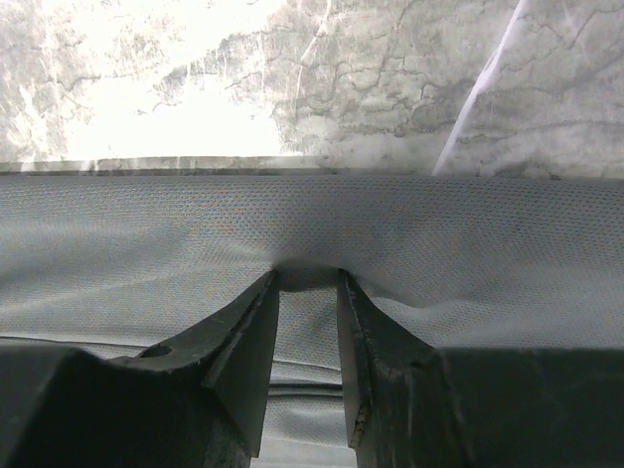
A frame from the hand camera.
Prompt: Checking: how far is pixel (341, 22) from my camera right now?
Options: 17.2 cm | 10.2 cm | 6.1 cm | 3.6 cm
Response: 10.2 cm

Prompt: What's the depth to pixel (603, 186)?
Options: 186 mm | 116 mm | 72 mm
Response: 116 mm

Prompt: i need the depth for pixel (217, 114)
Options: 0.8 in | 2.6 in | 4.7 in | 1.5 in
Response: 4.7 in

